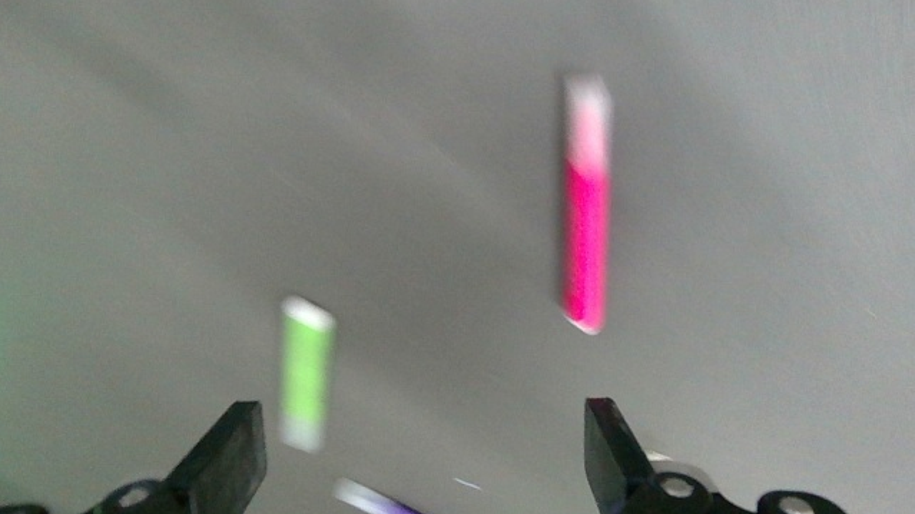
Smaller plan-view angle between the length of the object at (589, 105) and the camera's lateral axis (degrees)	84
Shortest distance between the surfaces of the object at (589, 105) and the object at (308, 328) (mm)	136
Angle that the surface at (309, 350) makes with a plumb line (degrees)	86
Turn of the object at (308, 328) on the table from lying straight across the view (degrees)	78
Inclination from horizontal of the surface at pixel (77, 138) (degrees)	0
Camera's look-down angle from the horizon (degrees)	52
